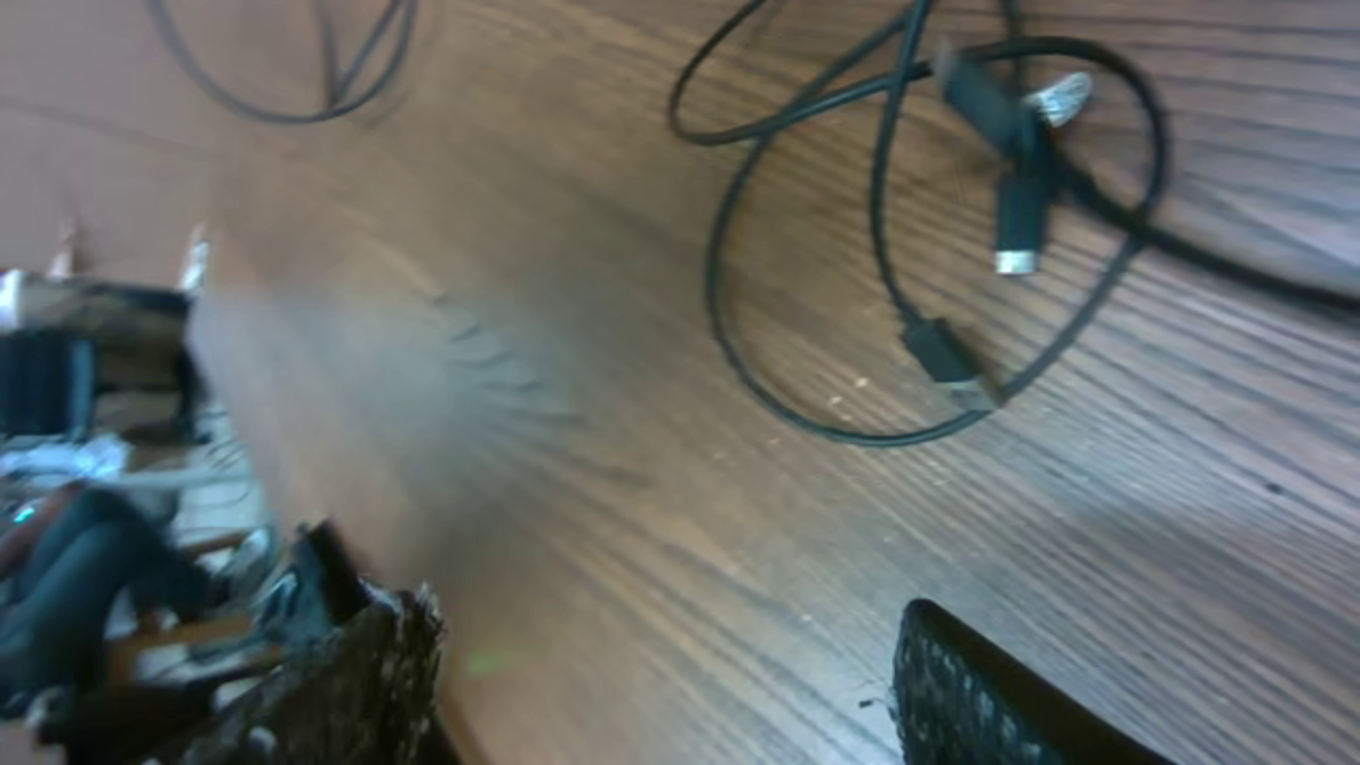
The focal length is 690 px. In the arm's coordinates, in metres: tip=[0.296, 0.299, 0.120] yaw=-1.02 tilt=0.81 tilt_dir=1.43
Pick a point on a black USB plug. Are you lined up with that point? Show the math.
Black USB plug: at (931, 343)
Going straight down, the gripper lands at: (964, 521)
Gap right in the image ~ -0.002 m
Gap up in the image ~ 0.049 m
Image right, in the arm's axes = (cos(yaw), sin(yaw)) = (cos(-1.02), sin(-1.02)) = (0.523, -0.852)
Image up, in the arm's axes = (-sin(yaw), cos(yaw)) = (0.852, 0.523)
Move = gap right * image right + gap up * image up = -0.002 * (0.523, -0.852) + 0.049 * (0.852, 0.523) = (0.041, 0.027) m
Target = tip + move = (0.296, 0.299) + (0.041, 0.027) = (0.337, 0.326) m
Length of the move = sqrt(0.041**2 + 0.027**2) = 0.049 m
Lined up (within 0.02 m)? 0.049 >= 0.02, so no
